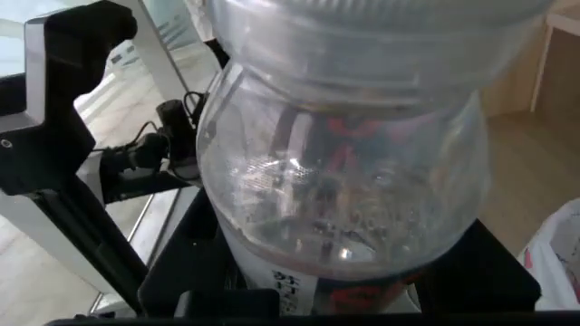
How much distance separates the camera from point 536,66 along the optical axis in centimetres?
72.0

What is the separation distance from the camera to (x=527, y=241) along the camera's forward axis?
1.773 ft

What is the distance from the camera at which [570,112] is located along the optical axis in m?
0.76

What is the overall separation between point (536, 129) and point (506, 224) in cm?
34.1

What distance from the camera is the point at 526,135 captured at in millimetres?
747

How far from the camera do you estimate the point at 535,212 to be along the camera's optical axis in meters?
0.58

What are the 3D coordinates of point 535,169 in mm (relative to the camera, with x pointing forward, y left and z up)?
(658, -565, -24)

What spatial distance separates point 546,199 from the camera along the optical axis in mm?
595

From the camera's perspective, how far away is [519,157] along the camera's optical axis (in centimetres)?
70.1

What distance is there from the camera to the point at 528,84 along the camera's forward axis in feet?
2.46

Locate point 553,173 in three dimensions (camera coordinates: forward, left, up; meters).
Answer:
(0.636, -0.586, -0.032)

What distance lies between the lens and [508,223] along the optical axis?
0.58 m

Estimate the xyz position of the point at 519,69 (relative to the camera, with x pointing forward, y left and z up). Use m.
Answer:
(0.727, -0.584, 0.227)
